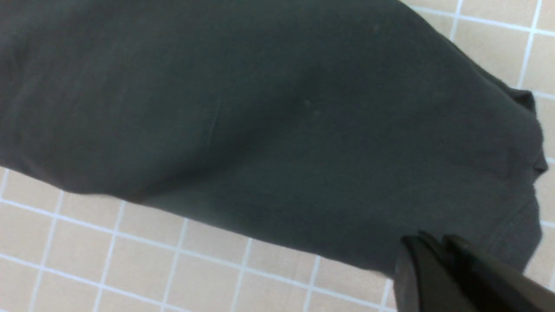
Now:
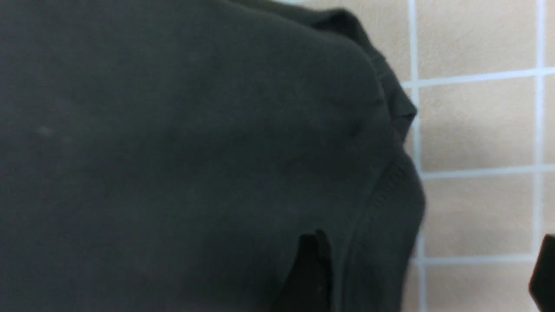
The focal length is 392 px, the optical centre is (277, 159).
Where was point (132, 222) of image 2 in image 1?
out of view
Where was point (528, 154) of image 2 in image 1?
out of view
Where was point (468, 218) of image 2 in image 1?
out of view
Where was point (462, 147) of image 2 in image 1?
out of view
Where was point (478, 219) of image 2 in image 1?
out of view
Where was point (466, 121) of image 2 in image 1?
out of view
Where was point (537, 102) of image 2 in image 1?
out of view
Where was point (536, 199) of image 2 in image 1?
out of view
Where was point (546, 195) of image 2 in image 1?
out of view
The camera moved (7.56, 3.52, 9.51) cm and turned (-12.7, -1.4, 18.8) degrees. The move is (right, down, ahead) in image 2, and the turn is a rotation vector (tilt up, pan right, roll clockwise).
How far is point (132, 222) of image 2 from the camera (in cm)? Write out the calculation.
In image 1: out of view, so can't triangulate
Depth ≈ 19.9 cm
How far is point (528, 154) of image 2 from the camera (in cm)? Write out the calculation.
In image 1: out of view, so can't triangulate
Depth ≈ 20.5 cm
